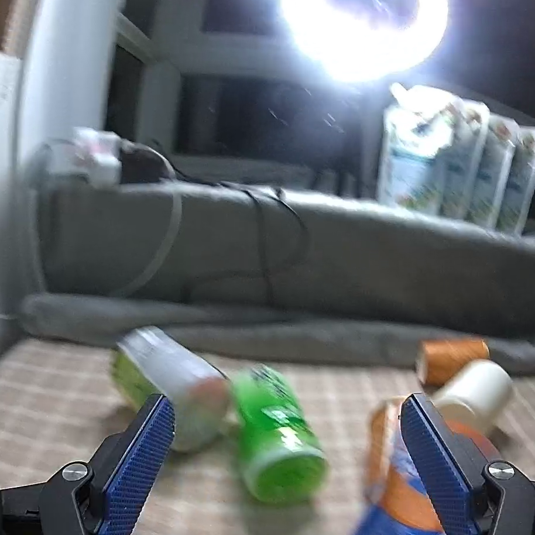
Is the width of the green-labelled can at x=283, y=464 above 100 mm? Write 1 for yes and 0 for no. 0
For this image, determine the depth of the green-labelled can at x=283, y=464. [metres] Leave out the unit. 0.238
